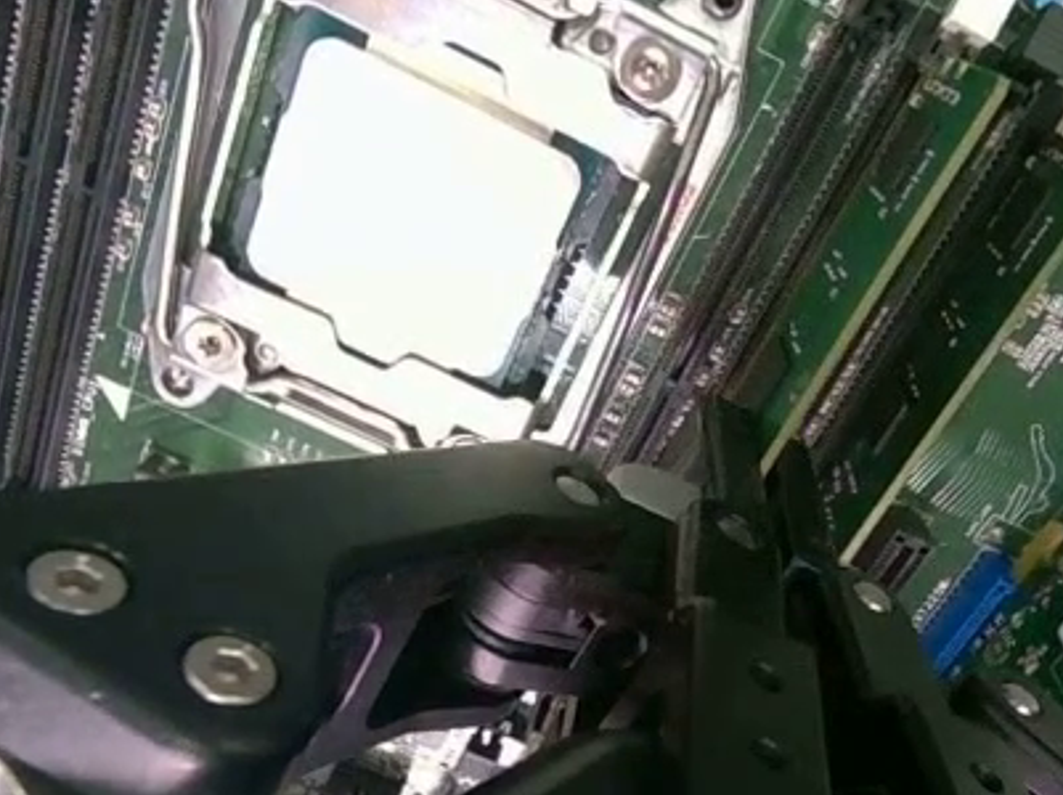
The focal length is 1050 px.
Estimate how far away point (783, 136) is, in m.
0.155
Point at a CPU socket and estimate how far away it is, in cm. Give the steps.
Location: (459, 141)
Edge pixels: (200, 129), (682, 233)
Apparent size = √((682 - 200)² + (233 - 129)²) = 493 px
Actual size ≈ 7.4 cm
Distance from the camera = focal length × actual size / apparent size = 1050 × 7.4 / 493 = 15.8 cm
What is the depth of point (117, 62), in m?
0.154
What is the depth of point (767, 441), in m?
0.153
